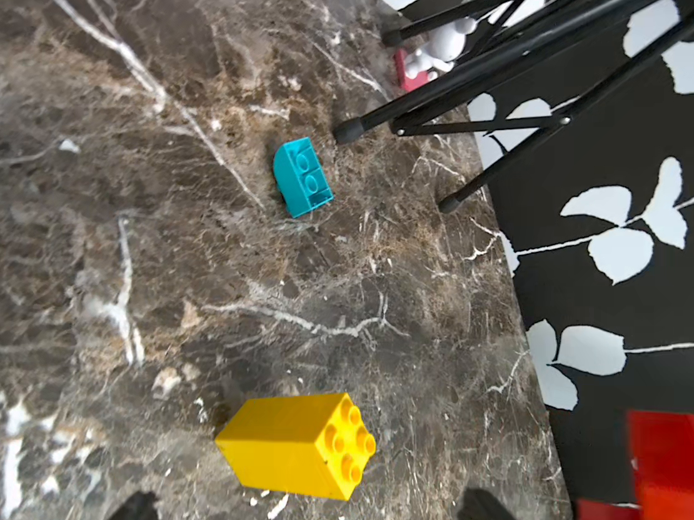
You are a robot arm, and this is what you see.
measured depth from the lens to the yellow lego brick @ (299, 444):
7in
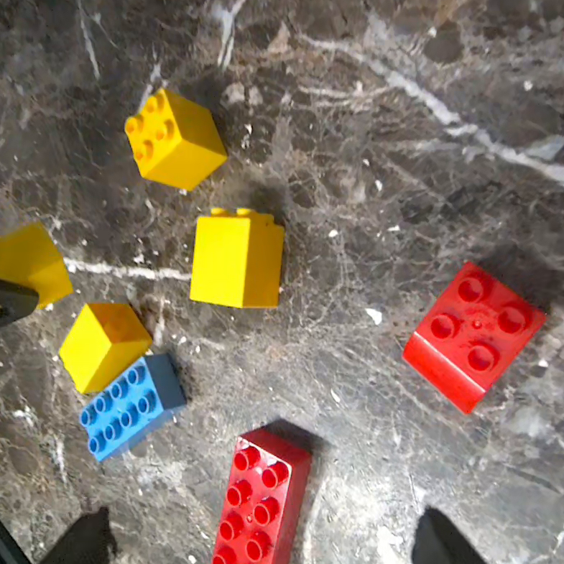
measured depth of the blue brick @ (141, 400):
10in
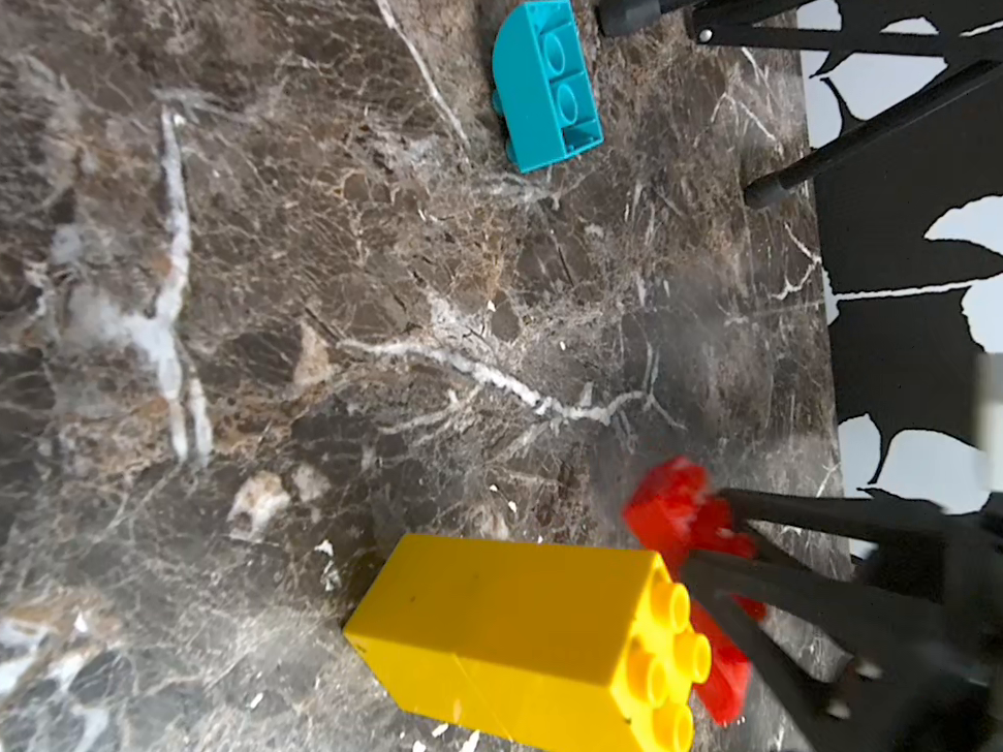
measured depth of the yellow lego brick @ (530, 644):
6in
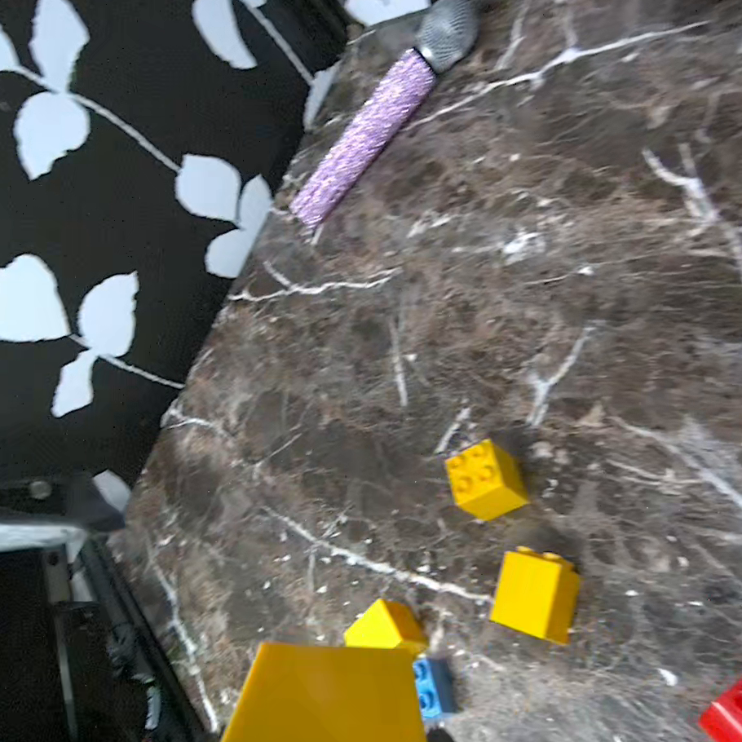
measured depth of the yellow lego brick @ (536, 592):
12in
